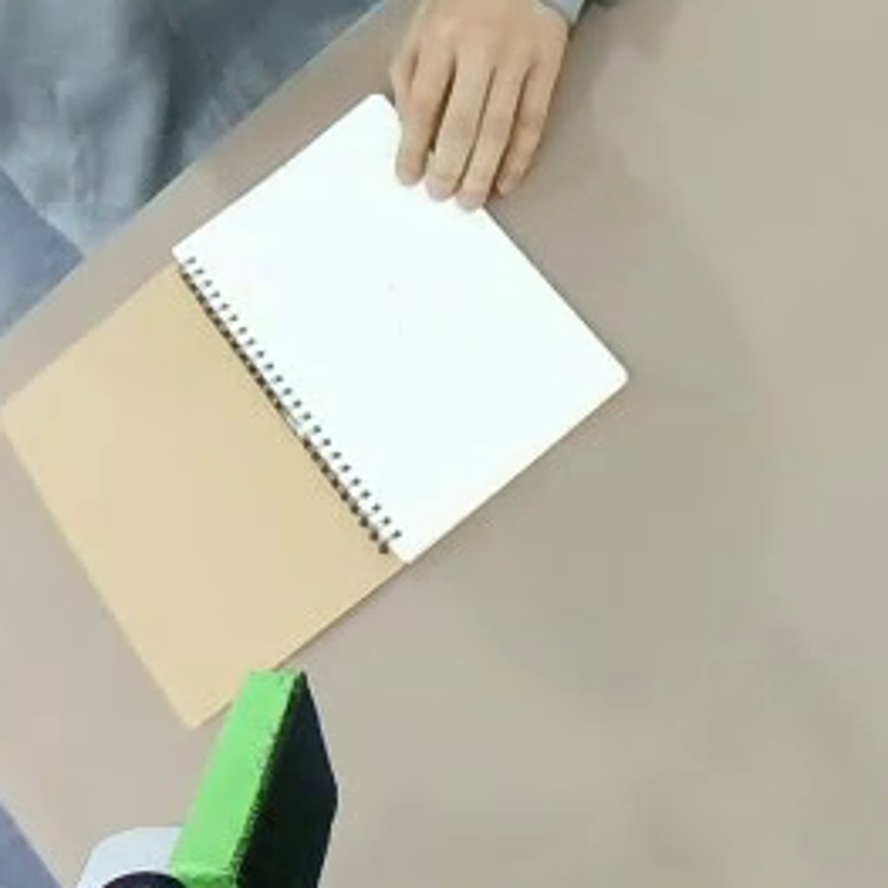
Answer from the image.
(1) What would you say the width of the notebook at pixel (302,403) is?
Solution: 279 mm
